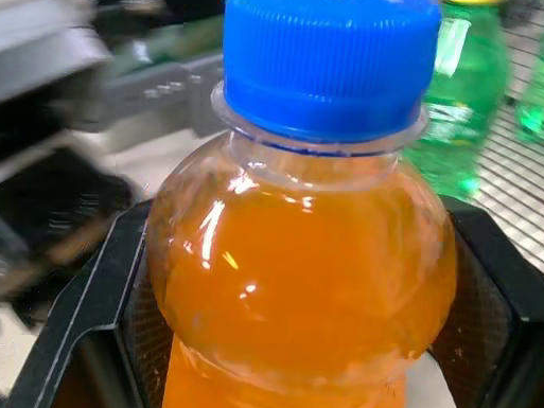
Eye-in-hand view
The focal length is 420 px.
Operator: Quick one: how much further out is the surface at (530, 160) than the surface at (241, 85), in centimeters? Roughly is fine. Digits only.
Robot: 30
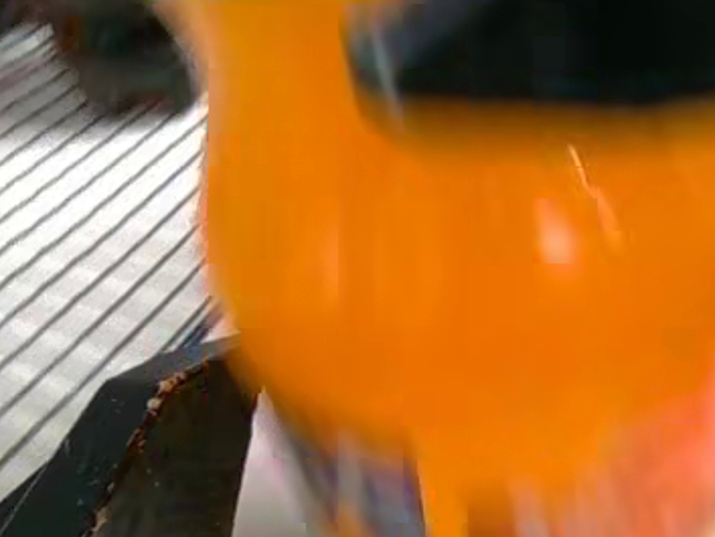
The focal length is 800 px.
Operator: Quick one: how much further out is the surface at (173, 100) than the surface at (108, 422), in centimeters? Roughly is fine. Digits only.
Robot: 24
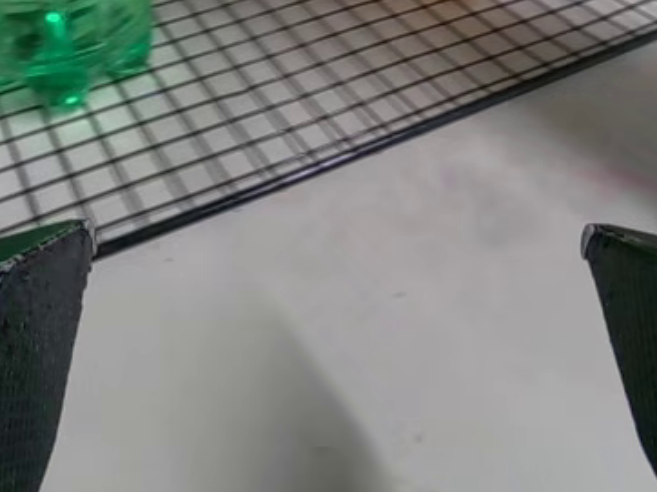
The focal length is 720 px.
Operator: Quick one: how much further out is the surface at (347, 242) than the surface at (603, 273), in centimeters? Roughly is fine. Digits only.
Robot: 8
